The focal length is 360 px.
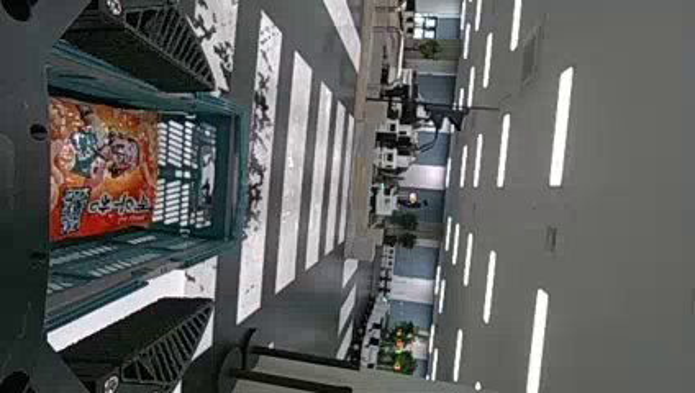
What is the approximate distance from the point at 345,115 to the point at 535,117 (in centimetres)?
270.0

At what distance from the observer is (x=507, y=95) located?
20.631ft

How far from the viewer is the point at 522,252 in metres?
4.736

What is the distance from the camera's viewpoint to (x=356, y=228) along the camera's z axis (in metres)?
7.157

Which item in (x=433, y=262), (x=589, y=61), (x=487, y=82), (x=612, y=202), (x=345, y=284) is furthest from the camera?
(x=433, y=262)

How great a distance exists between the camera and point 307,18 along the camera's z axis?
135.87 inches

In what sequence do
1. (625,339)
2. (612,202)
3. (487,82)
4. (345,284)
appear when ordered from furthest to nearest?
1. (487,82)
2. (345,284)
3. (612,202)
4. (625,339)

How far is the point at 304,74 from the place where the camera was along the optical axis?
139.00 inches

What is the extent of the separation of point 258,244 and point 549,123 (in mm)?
3593

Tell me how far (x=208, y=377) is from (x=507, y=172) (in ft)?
17.236

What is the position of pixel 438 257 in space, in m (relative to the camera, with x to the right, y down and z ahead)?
(3.927, 2.735, 15.375)

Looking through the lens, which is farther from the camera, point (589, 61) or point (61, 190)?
point (589, 61)

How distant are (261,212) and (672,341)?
276.0cm

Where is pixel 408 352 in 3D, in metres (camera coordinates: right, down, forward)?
(1.771, 4.576, 10.230)

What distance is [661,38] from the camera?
2373mm

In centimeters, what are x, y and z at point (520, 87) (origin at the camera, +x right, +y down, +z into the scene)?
(268.9, -167.4, 550.3)

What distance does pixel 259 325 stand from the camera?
3001 mm

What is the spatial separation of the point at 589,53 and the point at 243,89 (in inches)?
127.21

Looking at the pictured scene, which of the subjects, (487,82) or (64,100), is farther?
(487,82)

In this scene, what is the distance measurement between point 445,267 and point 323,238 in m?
8.813

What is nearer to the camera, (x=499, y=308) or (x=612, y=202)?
(x=612, y=202)

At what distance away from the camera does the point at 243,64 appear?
91.23 inches

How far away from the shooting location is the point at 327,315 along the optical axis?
224.95 inches
